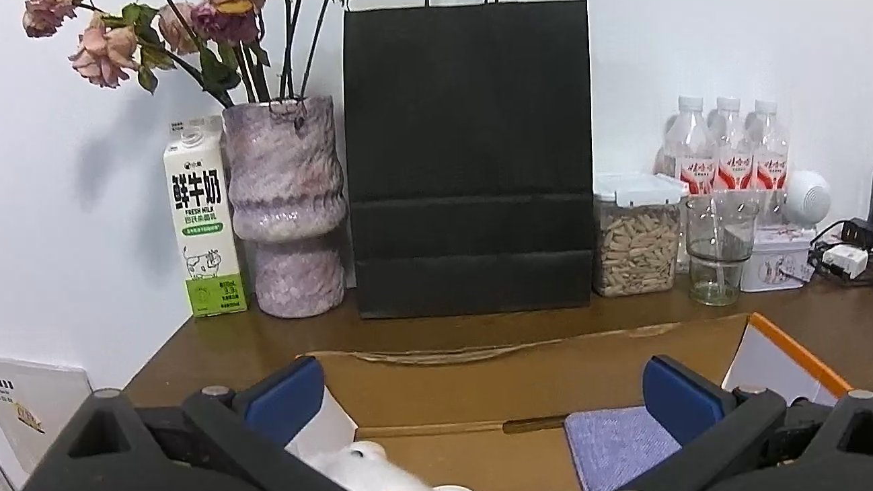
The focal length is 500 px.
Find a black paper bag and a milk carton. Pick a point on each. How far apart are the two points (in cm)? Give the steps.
Black paper bag: at (467, 105), depth ≈ 49.7 cm
Milk carton: at (194, 178), depth ≈ 50.4 cm
Offset in the image plane ≈ 32.1 cm
Depth offset = 50.4 − 49.7 = 0.7 cm
Straight-line distance = √(offset in the image plane² + depth offset²) = √(32.1² + 0.7²) = 32.1 cm
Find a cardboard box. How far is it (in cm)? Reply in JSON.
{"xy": [471, 418], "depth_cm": 34.3}
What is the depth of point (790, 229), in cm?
57.0
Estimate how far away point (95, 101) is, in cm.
55.6
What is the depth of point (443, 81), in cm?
49.1
